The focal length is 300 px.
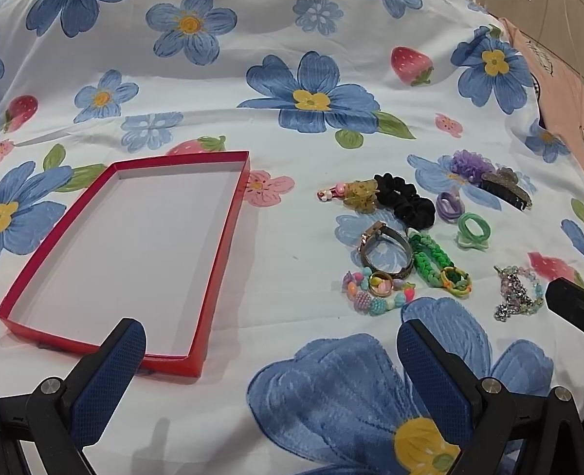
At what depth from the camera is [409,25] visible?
1.809 feet

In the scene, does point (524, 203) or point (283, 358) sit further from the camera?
point (524, 203)

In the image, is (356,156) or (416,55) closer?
(356,156)

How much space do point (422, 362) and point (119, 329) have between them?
0.343 feet

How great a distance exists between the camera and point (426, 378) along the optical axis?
84 millimetres

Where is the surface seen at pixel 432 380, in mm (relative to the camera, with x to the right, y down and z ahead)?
(45, 45, 80)

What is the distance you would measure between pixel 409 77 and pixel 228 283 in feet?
2.09

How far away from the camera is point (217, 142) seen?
0.43 m

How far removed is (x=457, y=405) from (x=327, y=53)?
2.200ft

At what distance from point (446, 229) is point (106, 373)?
0.35 meters

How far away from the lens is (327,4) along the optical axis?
512 millimetres

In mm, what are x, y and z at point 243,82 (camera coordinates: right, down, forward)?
(-94, -315, 546)

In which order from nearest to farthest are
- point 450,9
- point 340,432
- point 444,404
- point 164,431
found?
point 444,404 < point 164,431 < point 340,432 < point 450,9

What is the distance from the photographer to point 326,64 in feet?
1.88

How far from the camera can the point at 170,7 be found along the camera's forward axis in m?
0.43

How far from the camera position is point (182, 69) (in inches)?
19.78

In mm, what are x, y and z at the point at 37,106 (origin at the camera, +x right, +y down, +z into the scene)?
(-563, -295, 442)

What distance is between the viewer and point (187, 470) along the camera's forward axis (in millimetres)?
120

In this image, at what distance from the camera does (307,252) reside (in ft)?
0.93

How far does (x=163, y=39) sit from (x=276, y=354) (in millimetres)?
587

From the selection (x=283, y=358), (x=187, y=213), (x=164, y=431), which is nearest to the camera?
(x=164, y=431)

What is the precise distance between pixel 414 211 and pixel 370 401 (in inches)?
8.73

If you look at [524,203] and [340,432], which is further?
[524,203]
